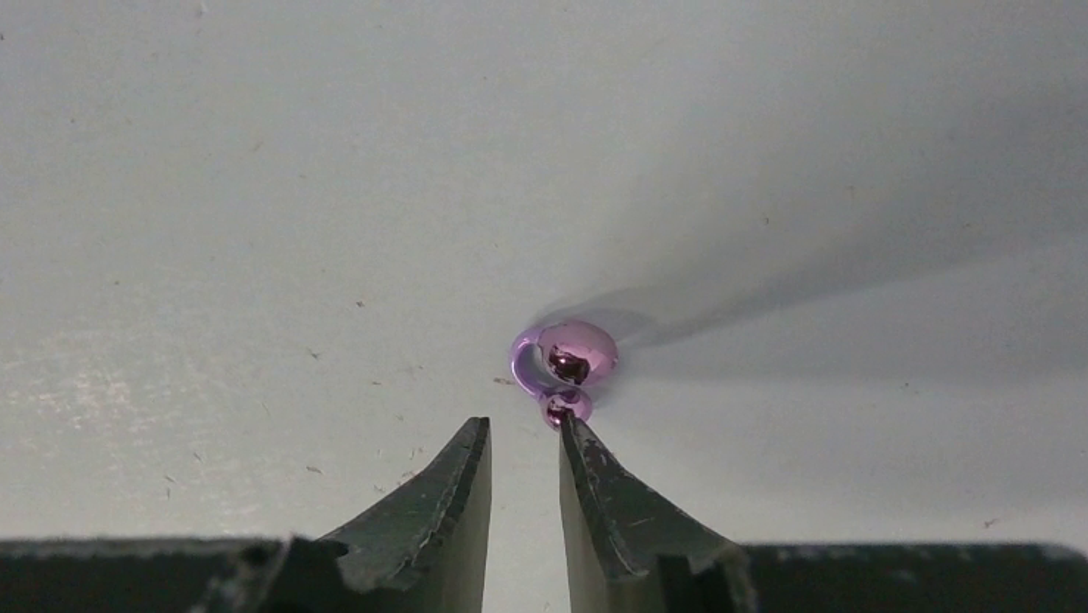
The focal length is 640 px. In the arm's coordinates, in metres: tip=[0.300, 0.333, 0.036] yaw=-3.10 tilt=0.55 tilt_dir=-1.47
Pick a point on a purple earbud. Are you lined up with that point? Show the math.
Purple earbud: pixel (561, 352)
Where the gripper would land: (527, 396)
Gap right in the picture ≈ 0.009 m
Gap up in the picture ≈ 0.013 m
Picture right, in the arm's axes = (cos(yaw), sin(yaw)) = (cos(-3.10), sin(-3.10)) = (-0.999, -0.042)
Picture up, in the arm's axes = (-sin(yaw), cos(yaw)) = (0.042, -0.999)
Move = gap right × picture right + gap up × picture up = 0.009 × (-0.999, -0.042) + 0.013 × (0.042, -0.999) = (-0.008, -0.013) m
Goal = tip + move = (0.300, 0.333) + (-0.008, -0.013) = (0.292, 0.320) m
Distance to move = √((-0.008)² + (-0.013)²) = 0.015 m
Lined up (within 0.02 m)? 0.015 < 0.02, so yes
